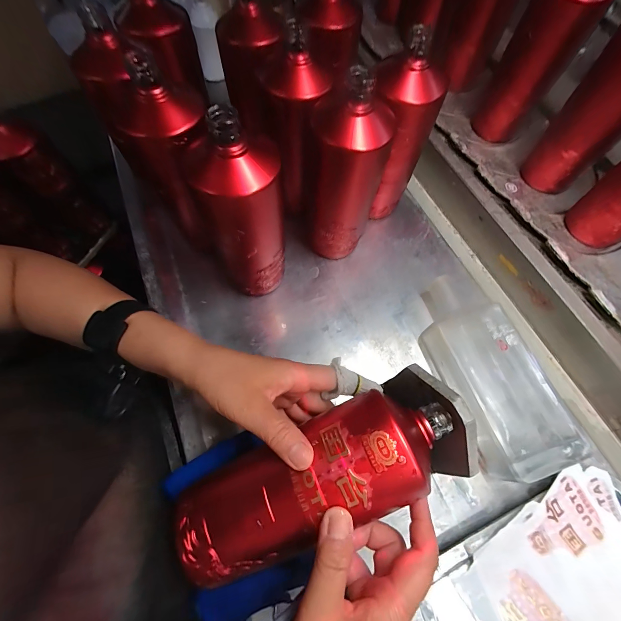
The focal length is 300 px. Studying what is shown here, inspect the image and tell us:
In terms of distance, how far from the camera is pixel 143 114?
26.7 centimetres

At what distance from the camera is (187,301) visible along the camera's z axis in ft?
1.280

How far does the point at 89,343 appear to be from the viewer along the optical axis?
269 millimetres

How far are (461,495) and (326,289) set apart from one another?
272mm

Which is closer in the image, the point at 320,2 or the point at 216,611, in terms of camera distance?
the point at 216,611

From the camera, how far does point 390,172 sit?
14.64 inches

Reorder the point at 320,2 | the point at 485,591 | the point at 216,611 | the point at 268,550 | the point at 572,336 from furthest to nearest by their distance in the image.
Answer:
the point at 572,336
the point at 320,2
the point at 485,591
the point at 216,611
the point at 268,550

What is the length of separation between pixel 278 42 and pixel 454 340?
36.3cm

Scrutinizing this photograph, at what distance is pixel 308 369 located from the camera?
0.819 feet

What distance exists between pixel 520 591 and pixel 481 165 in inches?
20.66

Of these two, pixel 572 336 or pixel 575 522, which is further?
pixel 572 336

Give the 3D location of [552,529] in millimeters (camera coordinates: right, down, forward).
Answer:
(234, 212, 293)

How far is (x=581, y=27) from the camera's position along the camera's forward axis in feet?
1.215

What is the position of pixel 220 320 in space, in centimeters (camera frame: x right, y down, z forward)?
(-11.2, 1.2, 37.8)

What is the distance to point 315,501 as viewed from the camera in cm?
19.8

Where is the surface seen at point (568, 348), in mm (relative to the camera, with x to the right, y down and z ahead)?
(327, 48, 383)

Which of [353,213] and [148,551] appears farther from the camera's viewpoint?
[353,213]

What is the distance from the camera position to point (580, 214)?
405 millimetres

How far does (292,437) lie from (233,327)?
0.197 metres

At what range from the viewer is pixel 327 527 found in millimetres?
190

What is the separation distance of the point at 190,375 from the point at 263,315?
0.159m

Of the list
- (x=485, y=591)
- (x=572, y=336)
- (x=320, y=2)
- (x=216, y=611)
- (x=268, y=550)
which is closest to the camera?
(x=268, y=550)

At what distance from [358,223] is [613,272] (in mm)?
352
